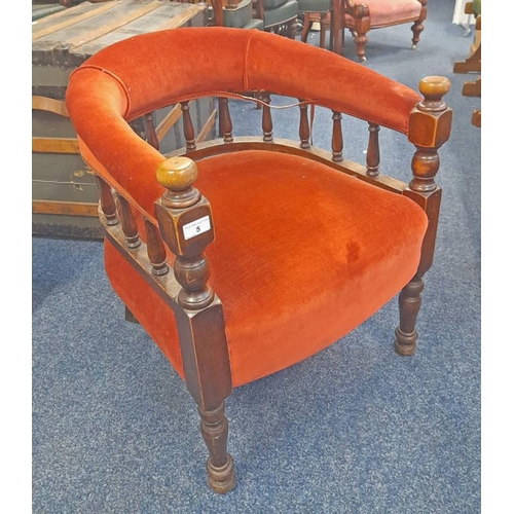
Please compute the straight-line distance between the chair front leg located at 198,311 and the velvet seat cushion located at 287,258. Tell me briefly.
Estimated: 0.8 feet.
How far is the turned wooden leg located at 217,449 from where the picture was taken? Tell me briefly.
Close to 5.0 feet.
does the spot at 360,381 sit closer to the lens than the chair front leg located at 198,311 does
nope
Which has the larger distance to the camera, the spot at 426,127 or the spot at 85,270? Answer in a sentence.
The spot at 85,270 is the farther one.
